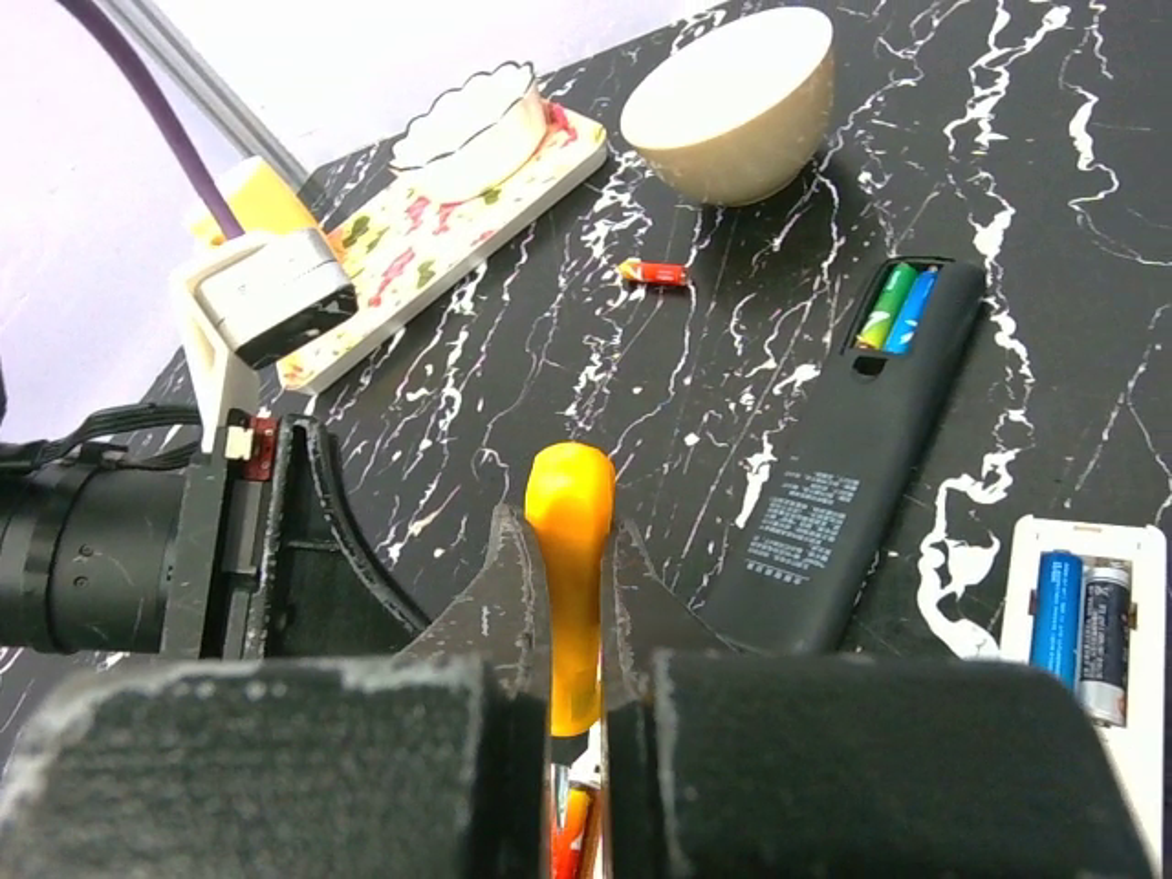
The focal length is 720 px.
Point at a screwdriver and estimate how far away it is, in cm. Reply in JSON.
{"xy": [572, 530], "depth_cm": 12.3}
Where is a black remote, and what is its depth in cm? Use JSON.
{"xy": [850, 475], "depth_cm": 25.0}
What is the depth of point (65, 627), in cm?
20.2
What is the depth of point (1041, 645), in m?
0.188
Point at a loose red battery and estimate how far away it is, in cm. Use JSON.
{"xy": [656, 275], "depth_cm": 38.9}
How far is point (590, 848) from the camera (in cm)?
21.8
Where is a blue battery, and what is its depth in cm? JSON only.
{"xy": [1057, 616], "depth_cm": 19.0}
